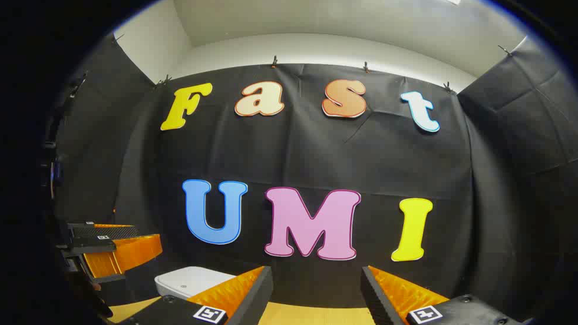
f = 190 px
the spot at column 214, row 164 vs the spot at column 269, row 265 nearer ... the spot at column 269, row 265
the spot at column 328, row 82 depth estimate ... 31.9 inches
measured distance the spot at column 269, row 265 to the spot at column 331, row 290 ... 11.0 inches
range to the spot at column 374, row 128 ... 27.9 inches
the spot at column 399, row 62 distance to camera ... 34.7 inches
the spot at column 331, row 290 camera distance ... 22.1 inches
